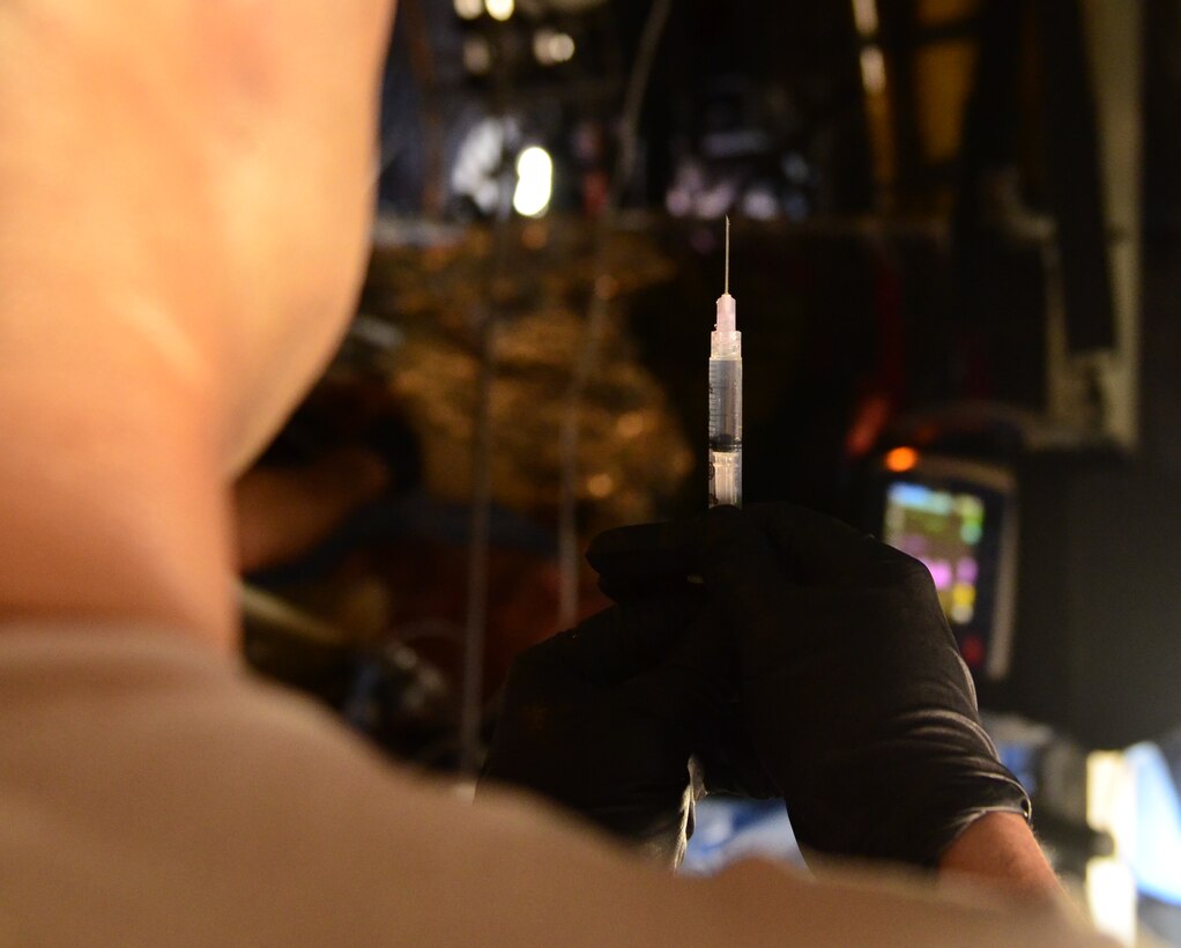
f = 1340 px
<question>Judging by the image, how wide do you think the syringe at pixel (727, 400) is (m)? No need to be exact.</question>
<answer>0.01</answer>
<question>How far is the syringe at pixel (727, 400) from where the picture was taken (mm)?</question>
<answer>443</answer>
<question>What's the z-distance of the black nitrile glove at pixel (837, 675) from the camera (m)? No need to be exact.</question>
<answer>0.40</answer>
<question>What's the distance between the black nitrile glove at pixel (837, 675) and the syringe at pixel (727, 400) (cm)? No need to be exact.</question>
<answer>10</answer>
